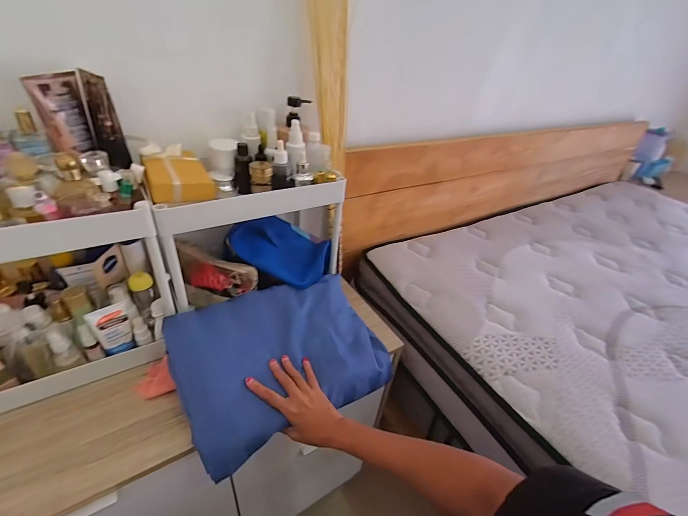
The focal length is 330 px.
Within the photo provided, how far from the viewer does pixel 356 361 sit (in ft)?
2.012

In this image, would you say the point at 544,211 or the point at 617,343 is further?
the point at 544,211

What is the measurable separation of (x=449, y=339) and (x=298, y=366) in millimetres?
342

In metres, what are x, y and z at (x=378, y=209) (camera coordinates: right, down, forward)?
(0.098, -0.136, 0.924)

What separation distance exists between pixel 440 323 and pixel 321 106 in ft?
1.778

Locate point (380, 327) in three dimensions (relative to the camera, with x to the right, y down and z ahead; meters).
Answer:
(0.084, 0.158, 0.753)

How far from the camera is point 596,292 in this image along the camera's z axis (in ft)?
2.978

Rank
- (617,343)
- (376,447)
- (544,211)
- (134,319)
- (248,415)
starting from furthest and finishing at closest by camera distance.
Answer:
(544,211), (617,343), (134,319), (248,415), (376,447)

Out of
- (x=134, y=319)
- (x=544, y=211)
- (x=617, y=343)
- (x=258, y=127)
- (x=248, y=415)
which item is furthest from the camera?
(x=544, y=211)

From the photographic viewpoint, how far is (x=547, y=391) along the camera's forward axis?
2.040 feet

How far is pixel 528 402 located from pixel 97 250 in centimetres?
86.5

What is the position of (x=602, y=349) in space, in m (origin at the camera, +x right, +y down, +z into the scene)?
(0.584, 0.207, 0.741)

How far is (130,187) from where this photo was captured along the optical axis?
1.588ft

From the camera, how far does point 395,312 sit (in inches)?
32.69

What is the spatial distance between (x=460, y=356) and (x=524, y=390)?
12.6 centimetres

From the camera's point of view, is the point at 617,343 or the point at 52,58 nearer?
the point at 52,58

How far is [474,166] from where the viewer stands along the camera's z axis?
1059 millimetres

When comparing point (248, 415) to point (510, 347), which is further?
point (510, 347)

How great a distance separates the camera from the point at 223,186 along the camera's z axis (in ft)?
2.025

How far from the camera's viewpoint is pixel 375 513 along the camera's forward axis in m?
1.016

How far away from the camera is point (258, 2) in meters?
0.600

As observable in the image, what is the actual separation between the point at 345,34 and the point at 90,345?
2.442 feet

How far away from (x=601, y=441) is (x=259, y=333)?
0.616 m
